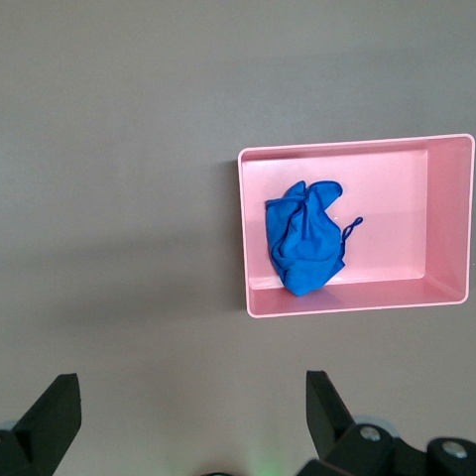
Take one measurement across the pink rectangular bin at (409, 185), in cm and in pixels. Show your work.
True size ≈ 32.7 cm
Opposite edges: (243, 233), (470, 218)
Size in pixels = √((470 − 243)² + (233 − 218)²) = 227 px
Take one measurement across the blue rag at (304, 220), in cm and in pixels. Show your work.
True size ≈ 15.0 cm
Opposite edges: (286, 191), (335, 272)
Size in pixels = √((335 − 286)² + (272 − 191)²) = 95 px
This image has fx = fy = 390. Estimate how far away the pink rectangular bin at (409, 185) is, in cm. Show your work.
Depth = focal length × true size ÷ size in pixels = 390 × 32.7 ÷ 227 = 56.2 cm
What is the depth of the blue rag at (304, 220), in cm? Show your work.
Depth = focal length × true size ÷ size in pixels = 390 × 15.0 ÷ 95 = 61.6 cm
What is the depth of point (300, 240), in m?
0.599
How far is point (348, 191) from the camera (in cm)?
61.6
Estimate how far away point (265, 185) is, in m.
0.616
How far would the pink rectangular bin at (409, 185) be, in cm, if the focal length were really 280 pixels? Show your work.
Depth = focal length × true size ÷ size in pixels = 280 × 32.7 ÷ 227 = 40.3 cm
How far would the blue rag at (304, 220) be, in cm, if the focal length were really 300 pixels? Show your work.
Depth = focal length × true size ÷ size in pixels = 300 × 15.0 ÷ 95 = 47.4 cm
